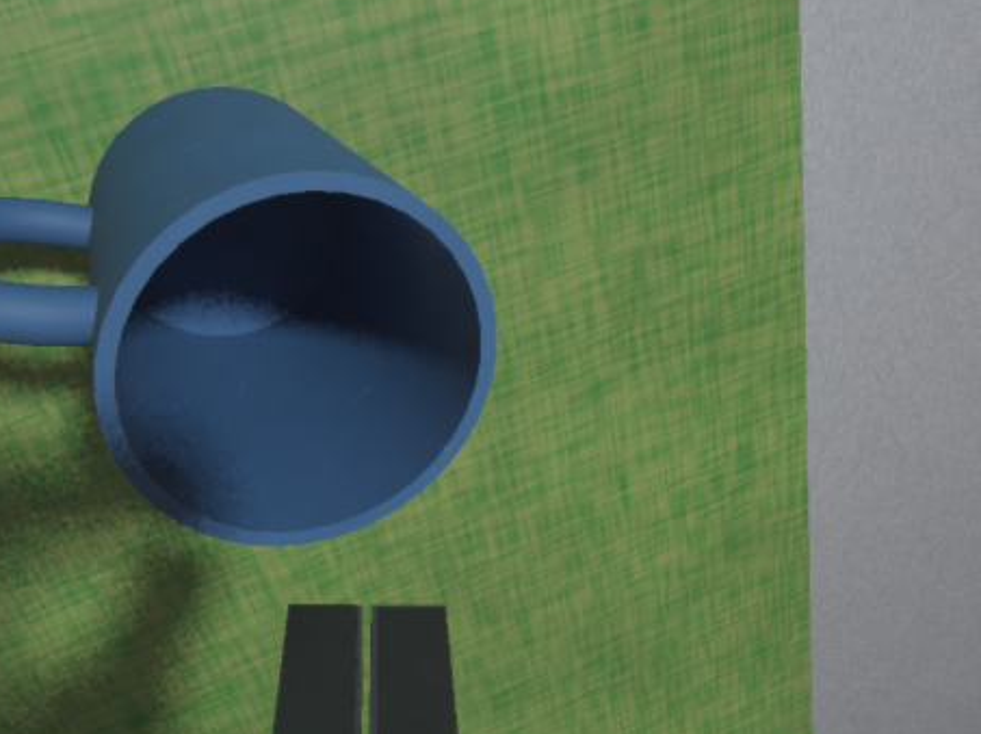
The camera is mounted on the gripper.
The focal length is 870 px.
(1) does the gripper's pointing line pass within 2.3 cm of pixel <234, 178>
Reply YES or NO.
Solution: NO
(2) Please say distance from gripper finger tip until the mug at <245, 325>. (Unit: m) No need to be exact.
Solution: approximately 0.14 m
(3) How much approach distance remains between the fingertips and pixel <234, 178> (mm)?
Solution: approximately 50 mm
